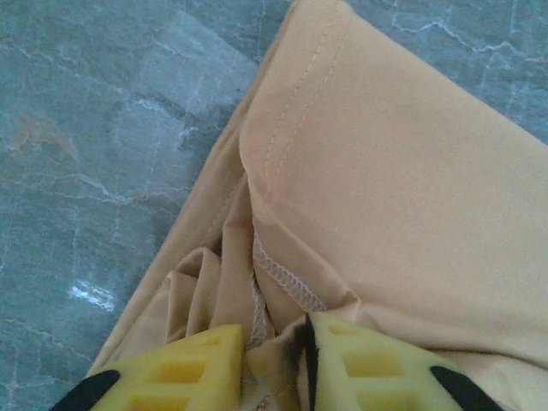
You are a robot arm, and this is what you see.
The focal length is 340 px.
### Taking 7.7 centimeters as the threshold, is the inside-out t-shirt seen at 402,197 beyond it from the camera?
yes

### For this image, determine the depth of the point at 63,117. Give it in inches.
4.1 inches

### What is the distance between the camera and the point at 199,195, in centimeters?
11.2 centimeters

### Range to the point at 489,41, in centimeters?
11.7 centimeters

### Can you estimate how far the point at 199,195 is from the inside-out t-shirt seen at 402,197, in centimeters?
7.4 centimeters

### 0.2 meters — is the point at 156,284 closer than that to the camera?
yes

